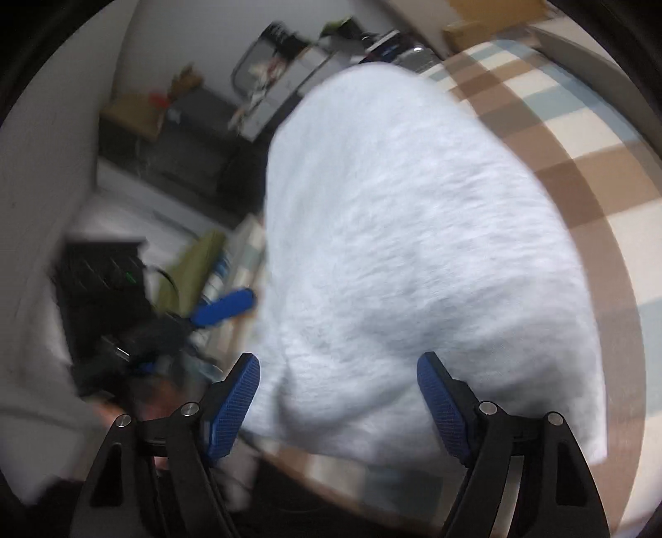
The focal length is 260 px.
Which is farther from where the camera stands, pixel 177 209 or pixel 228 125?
pixel 177 209

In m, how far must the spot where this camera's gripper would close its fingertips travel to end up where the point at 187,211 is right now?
2.708

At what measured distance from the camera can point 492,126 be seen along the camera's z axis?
0.615ft

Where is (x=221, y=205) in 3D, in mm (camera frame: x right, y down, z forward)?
(-1081, -764, 2151)

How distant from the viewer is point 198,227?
2404mm

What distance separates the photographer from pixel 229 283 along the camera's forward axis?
19.77 inches

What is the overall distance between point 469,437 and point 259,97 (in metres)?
1.850

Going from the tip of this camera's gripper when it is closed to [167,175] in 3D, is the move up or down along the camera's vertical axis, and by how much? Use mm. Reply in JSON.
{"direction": "up", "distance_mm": 1056}

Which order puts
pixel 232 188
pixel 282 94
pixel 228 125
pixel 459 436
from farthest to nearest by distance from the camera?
1. pixel 232 188
2. pixel 228 125
3. pixel 282 94
4. pixel 459 436

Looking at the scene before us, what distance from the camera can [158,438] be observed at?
6.1cm

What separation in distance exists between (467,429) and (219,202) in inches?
97.56

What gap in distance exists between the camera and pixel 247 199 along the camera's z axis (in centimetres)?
207.1

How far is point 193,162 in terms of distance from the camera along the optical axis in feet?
5.550

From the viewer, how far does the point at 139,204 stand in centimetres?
207.7

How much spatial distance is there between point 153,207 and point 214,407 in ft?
9.604

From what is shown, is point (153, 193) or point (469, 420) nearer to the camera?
point (469, 420)

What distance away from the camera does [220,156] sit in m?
1.646

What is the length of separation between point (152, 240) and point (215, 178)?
1117 mm

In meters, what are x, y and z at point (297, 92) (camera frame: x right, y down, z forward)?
(-0.236, -1.211, 1.235)

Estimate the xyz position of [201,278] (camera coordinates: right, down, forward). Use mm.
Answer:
(-279, -18, 480)

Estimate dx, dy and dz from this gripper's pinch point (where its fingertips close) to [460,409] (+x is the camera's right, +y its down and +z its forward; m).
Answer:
(0.042, 0.006, -0.055)

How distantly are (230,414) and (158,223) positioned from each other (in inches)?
119.67

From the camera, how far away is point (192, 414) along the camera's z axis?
72 millimetres

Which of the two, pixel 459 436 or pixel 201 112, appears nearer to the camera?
pixel 459 436

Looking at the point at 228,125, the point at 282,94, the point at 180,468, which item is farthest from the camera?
the point at 228,125

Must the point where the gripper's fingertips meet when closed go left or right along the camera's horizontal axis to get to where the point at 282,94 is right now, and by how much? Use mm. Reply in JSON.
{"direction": "left", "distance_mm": 335}

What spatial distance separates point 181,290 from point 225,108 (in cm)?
189.3
